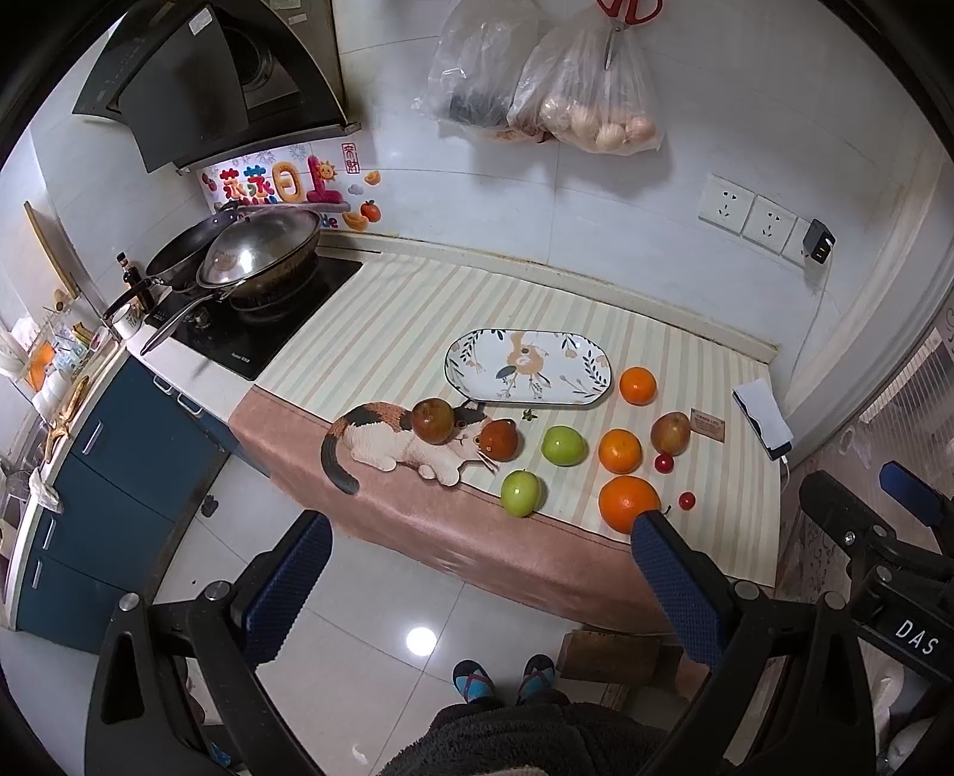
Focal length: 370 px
[request] If a gripper is opened to exactly fit the floral plate at [492, 365] and then used on the green apple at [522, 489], would the opening be too narrow or too wide?
[reply] Too wide
[request] A case fits the floral plate at [492, 365] snugly. Would there be room to spare if the green apple were put in it instead?
[reply] Yes
